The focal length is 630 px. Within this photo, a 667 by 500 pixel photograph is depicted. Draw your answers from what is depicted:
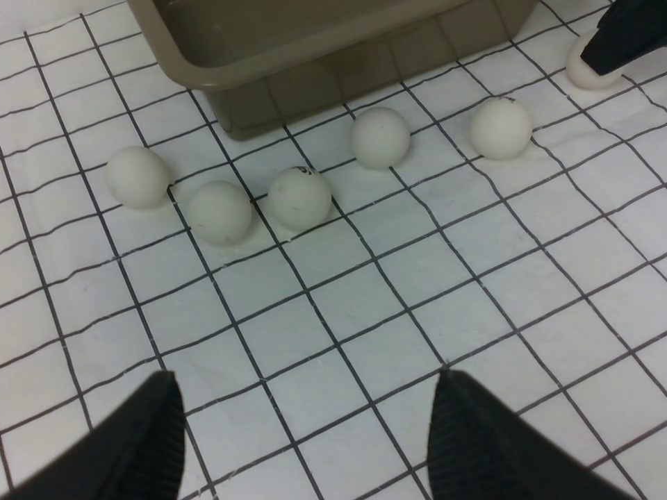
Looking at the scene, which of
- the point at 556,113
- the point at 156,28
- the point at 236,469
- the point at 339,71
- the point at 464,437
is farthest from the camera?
the point at 556,113

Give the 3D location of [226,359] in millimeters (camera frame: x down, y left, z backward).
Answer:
(63, 61, -354)

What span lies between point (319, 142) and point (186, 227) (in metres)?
0.112

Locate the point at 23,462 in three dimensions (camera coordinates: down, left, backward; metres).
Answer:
(0.112, 0.163, -0.321)

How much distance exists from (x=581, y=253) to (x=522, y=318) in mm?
61

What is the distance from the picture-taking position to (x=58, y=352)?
35.5 cm

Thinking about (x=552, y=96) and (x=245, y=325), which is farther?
(x=552, y=96)

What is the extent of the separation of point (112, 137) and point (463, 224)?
253mm

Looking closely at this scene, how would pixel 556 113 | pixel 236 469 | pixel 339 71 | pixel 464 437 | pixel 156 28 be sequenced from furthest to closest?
pixel 556 113
pixel 339 71
pixel 156 28
pixel 236 469
pixel 464 437

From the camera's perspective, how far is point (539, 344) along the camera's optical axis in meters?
0.364

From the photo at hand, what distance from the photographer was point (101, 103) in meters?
0.461

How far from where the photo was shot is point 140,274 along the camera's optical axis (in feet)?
1.256

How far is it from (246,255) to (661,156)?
0.929ft

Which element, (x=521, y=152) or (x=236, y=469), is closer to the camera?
(x=236, y=469)

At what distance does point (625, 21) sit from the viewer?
1.303 ft

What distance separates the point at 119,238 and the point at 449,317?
0.212 meters

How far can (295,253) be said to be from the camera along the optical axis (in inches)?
15.48

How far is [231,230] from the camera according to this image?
1.242ft

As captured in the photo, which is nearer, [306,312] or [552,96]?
[306,312]

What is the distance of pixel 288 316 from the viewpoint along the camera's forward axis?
1.213 ft

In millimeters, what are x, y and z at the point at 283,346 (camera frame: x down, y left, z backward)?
(56, 29, -359)

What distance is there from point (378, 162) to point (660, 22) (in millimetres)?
181

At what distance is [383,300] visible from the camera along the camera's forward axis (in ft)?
1.235
